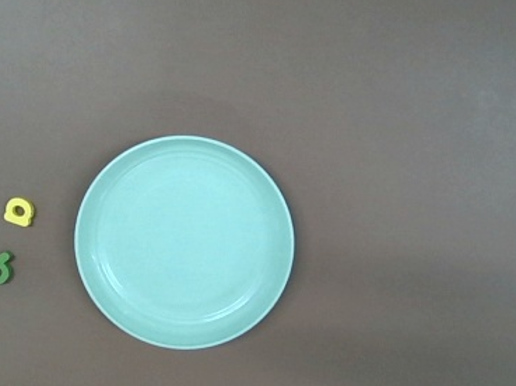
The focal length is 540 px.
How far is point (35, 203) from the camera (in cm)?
51.0
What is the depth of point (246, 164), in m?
0.475
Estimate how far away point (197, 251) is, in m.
0.510
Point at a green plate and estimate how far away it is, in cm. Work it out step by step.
Location: (183, 242)
Edges: (74, 243), (294, 243)
Size in pixels = 294 - 74 = 220 px
True size: about 19.8 cm
Distance from the camera = focal length * true size / size in pixels = 540 * 19.8 / 220 = 48.6 cm
